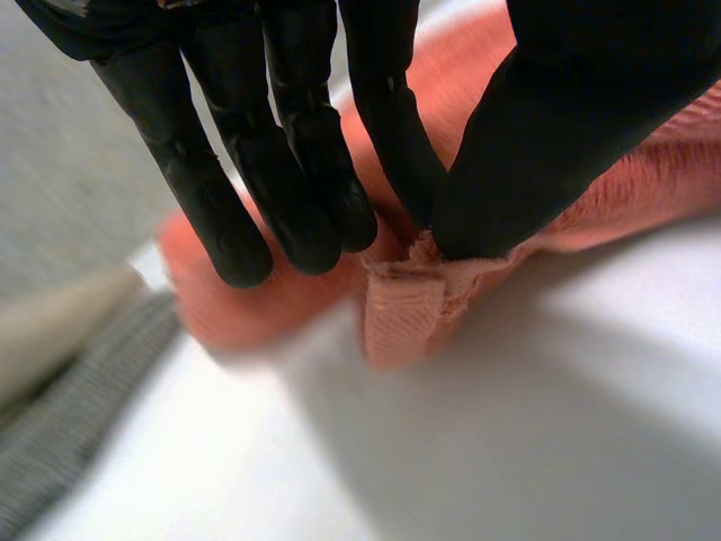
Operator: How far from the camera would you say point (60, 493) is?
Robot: 20.2 centimeters
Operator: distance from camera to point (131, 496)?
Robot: 18.2 centimeters
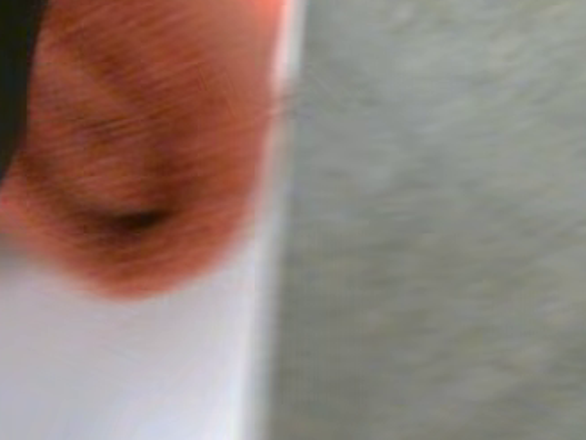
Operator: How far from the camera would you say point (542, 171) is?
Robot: 66.0 centimeters
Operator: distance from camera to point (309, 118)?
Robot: 63.6 centimeters
